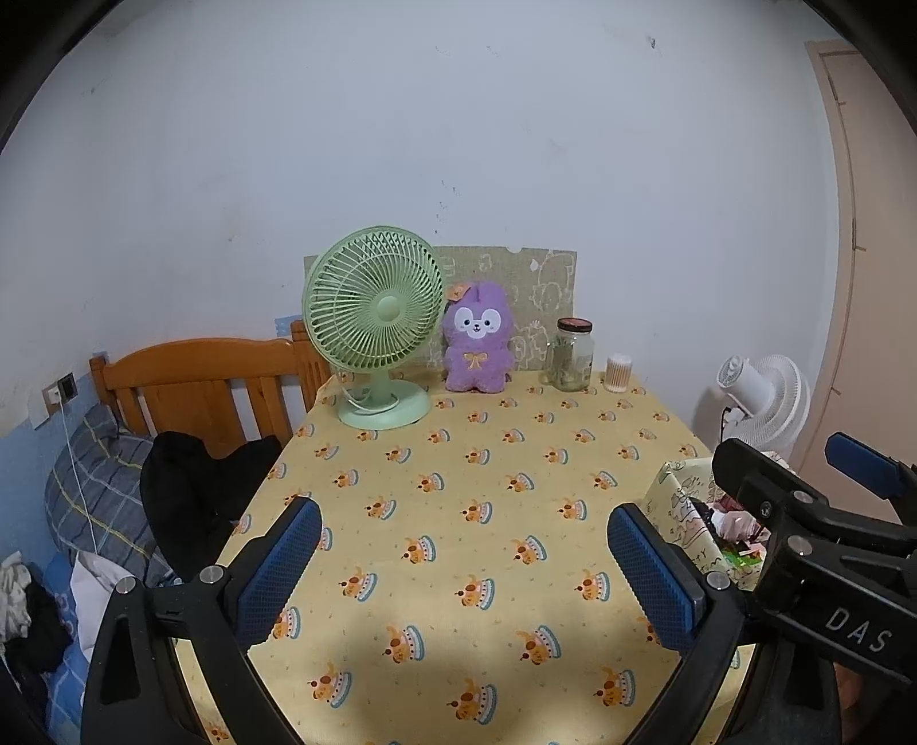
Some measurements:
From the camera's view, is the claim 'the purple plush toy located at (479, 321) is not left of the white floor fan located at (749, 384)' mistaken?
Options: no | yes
yes
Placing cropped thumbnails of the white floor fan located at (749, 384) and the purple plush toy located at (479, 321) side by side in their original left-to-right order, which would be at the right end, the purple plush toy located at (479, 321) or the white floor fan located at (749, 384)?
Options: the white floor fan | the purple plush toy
the white floor fan
